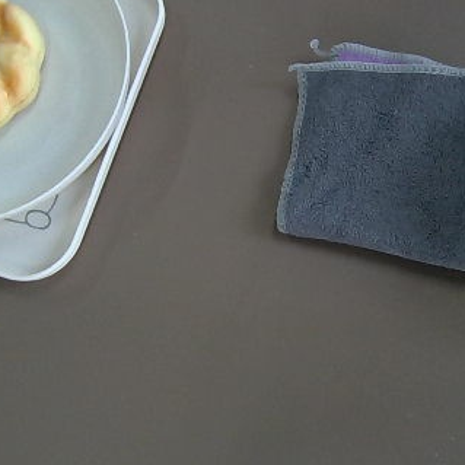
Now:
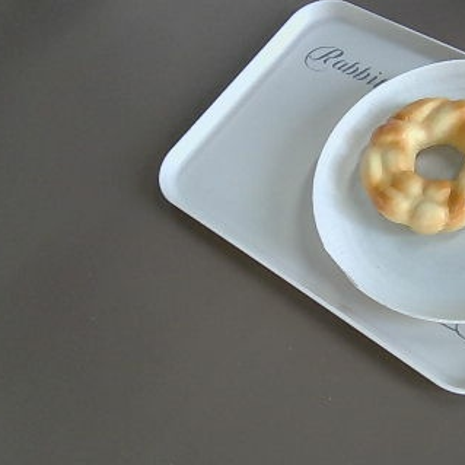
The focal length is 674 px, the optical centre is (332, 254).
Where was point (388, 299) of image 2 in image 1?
out of view
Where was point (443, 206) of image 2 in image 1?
out of view
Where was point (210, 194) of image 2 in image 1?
out of view
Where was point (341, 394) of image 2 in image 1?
out of view
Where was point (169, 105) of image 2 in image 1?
out of view
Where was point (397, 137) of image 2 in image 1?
out of view
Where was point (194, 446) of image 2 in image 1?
out of view
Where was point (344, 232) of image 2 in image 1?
out of view
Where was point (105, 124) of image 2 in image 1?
out of view
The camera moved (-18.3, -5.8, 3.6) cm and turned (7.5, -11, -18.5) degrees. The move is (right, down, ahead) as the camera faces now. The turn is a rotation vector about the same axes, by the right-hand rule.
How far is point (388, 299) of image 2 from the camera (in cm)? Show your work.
Match in image 1: out of view, so can't triangulate
Estimated depth ≈ 43.2 cm
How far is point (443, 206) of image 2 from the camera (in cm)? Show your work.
Match in image 1: out of view, so can't triangulate
Estimated depth ≈ 43.8 cm
